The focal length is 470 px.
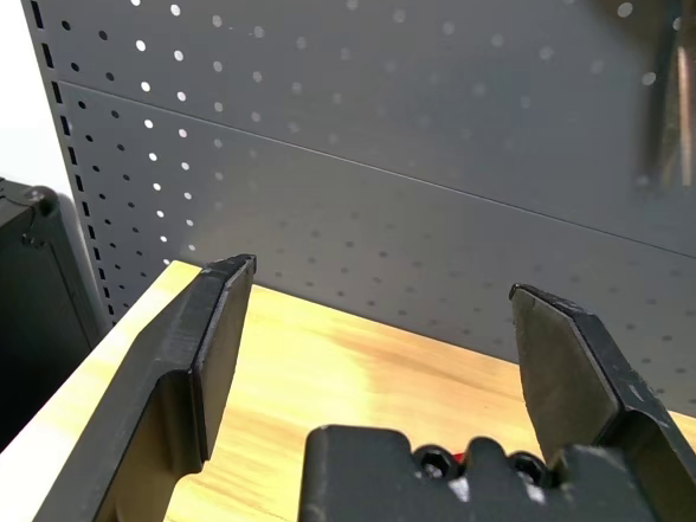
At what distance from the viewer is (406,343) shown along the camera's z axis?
1.077ft

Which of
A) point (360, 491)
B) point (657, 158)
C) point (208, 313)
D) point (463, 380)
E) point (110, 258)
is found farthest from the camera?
point (110, 258)

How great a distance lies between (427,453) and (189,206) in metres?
0.32

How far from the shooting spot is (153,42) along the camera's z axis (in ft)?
0.88

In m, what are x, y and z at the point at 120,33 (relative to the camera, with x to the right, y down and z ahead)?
(-0.133, -0.133, 0.271)

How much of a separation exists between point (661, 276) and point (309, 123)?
0.759 ft

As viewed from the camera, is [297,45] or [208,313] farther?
[297,45]

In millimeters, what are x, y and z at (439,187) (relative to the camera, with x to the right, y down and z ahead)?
(55, -44, 278)

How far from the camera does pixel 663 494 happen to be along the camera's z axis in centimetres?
6.9

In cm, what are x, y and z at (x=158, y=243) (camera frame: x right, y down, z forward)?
(-15.4, -1.4, 37.6)

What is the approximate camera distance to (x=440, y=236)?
0.30 metres

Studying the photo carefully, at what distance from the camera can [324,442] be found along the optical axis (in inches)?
2.36

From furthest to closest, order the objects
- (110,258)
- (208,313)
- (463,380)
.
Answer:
1. (110,258)
2. (463,380)
3. (208,313)

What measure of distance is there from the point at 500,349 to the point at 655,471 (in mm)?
283

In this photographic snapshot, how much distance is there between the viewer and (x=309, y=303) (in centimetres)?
35.4

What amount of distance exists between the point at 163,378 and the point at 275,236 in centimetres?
26.6

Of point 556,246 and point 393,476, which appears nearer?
point 393,476

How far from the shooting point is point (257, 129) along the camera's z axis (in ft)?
0.94

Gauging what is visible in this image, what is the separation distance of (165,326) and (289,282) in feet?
0.91

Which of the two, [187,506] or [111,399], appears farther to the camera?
[187,506]

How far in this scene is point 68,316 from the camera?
2.093 feet

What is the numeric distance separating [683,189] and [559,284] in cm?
8.9

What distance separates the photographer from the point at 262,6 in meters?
0.24
